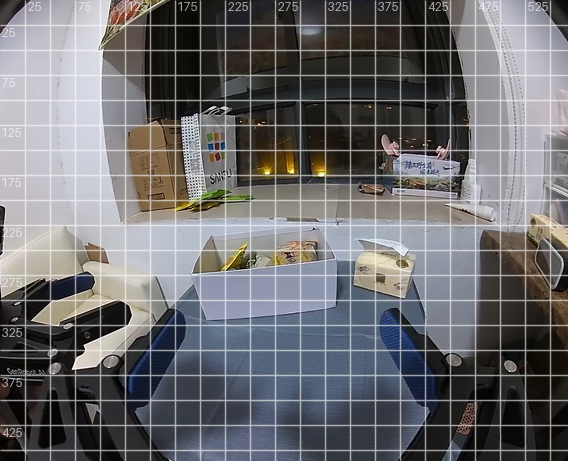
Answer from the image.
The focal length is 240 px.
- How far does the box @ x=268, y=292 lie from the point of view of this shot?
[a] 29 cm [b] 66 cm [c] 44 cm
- [c] 44 cm
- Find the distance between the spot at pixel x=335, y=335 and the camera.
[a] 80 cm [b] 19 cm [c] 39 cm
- [c] 39 cm
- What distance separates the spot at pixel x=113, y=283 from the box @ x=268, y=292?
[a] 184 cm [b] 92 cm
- [b] 92 cm
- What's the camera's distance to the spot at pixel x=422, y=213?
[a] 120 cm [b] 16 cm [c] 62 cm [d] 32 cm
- [c] 62 cm
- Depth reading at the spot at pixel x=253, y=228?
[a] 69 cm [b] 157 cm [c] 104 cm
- [a] 69 cm
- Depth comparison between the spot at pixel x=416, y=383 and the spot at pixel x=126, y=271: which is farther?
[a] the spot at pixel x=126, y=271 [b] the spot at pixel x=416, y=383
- [a] the spot at pixel x=126, y=271
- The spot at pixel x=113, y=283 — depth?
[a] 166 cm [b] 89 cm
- [b] 89 cm
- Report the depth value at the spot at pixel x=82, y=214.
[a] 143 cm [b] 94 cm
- [b] 94 cm
